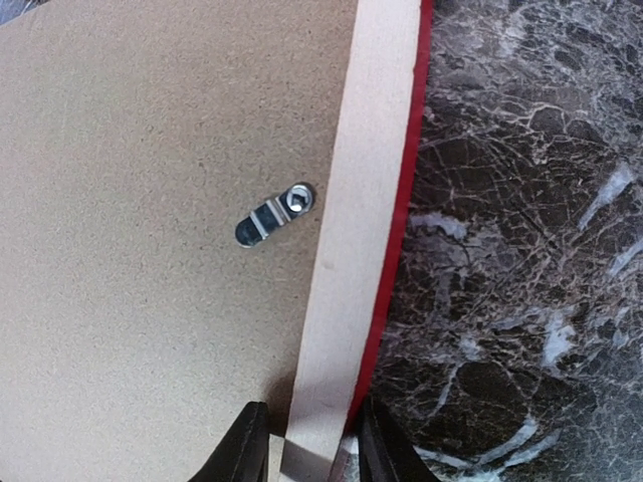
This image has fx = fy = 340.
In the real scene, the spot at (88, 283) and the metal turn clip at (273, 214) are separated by 8.6 cm, point to point.
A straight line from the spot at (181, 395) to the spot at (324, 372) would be 5.9 cm long.
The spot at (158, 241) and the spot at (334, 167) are 6.3 cm apart.
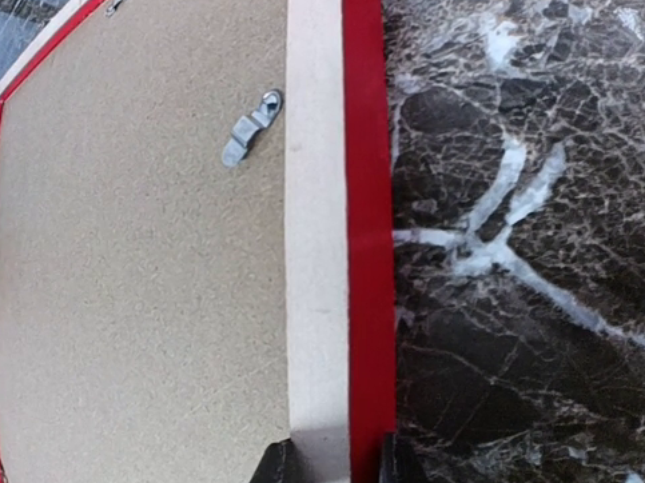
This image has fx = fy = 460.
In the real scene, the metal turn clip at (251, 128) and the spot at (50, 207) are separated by 14.4 cm, point to point.
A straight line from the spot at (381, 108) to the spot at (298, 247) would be 3.8 cm long.
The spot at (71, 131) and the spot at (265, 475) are 18.6 cm apart.
